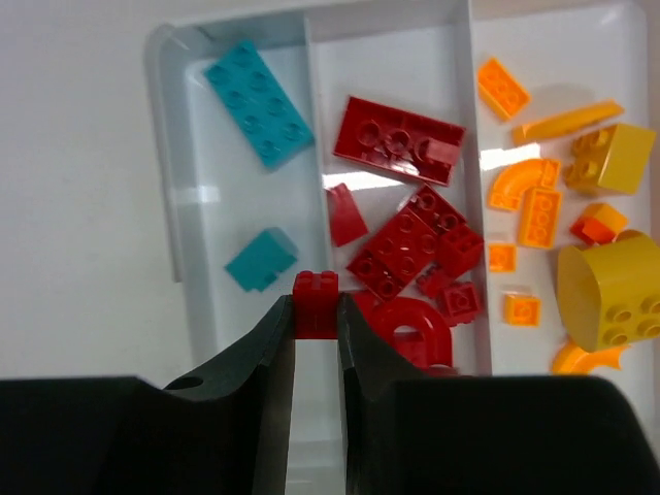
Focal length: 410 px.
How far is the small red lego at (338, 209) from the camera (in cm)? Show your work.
Real span ≈ 3.1 cm
Edge pixels: (329, 189), (352, 239)
Span in the image = √((352 - 329)² + (239 - 189)²) = 55 px
Distance from the camera = focal length × real span / span in the image = 410 × 3.1 / 55 = 23.1 cm
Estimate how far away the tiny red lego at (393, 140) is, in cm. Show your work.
Real span ≈ 6.2 cm
Edge pixels: (341, 126), (458, 158)
Span in the image = √((458 - 341)² + (158 - 126)²) = 121 px
Distance from the camera = focal length × real span / span in the image = 410 × 6.2 / 121 = 21.0 cm
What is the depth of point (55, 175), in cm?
26.0
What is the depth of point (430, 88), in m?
0.229
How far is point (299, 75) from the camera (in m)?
0.234
